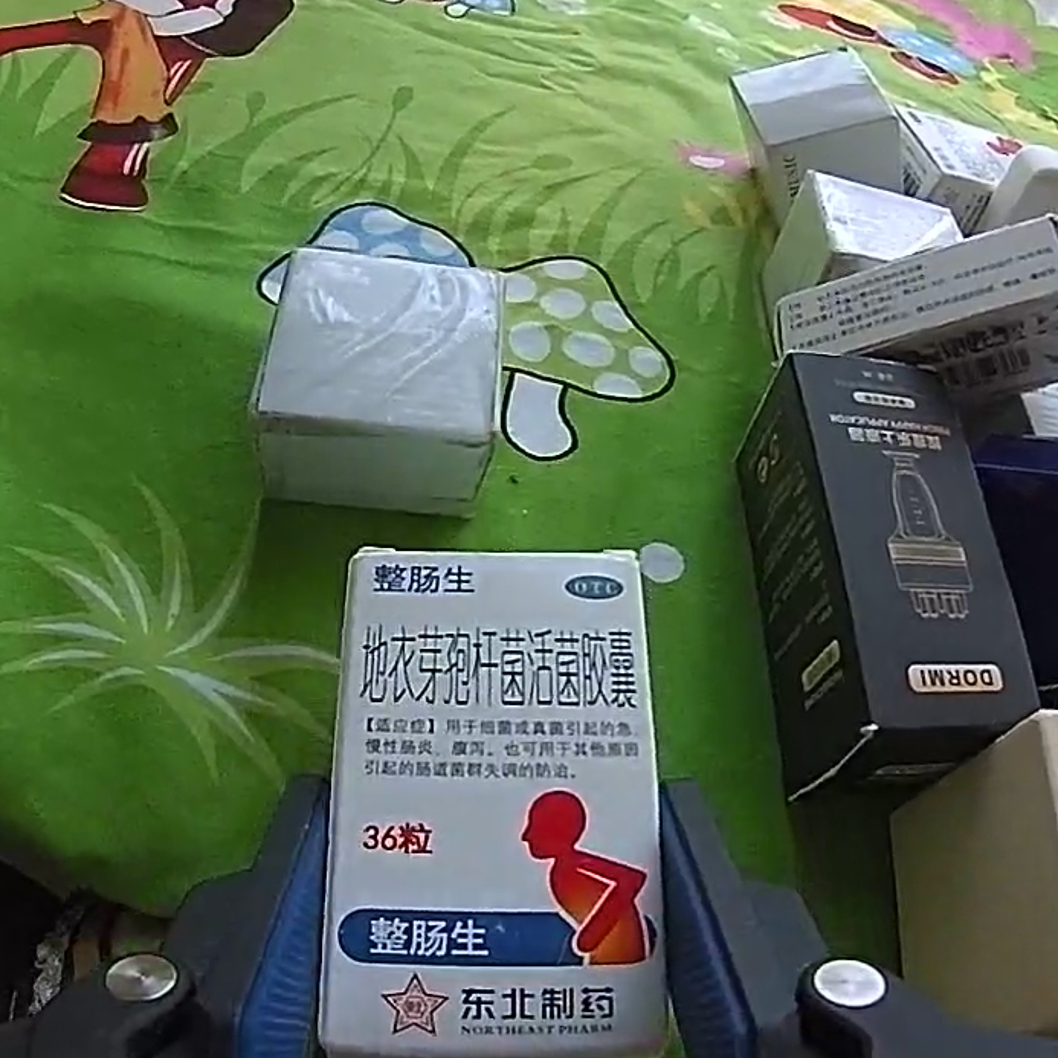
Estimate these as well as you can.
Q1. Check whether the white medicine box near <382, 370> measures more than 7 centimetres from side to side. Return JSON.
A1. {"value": false}

